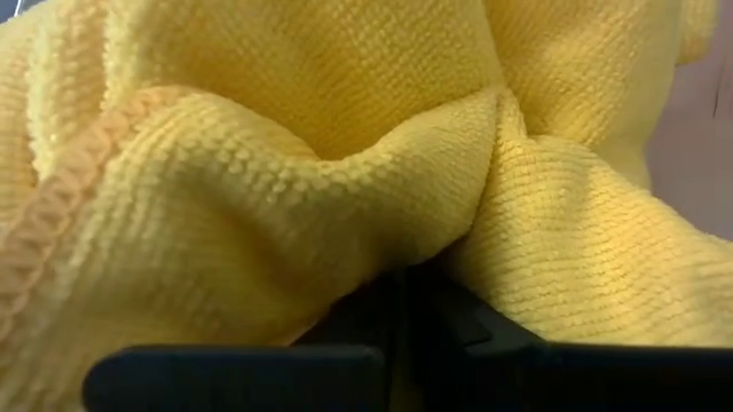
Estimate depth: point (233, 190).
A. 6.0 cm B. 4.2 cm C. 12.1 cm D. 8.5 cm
A
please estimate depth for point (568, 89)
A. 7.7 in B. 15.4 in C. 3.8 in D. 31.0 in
C
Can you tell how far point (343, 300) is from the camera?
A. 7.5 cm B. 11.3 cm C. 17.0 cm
A
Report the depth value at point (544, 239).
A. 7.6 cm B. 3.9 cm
A
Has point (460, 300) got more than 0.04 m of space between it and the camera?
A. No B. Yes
B
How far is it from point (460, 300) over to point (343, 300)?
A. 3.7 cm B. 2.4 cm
B
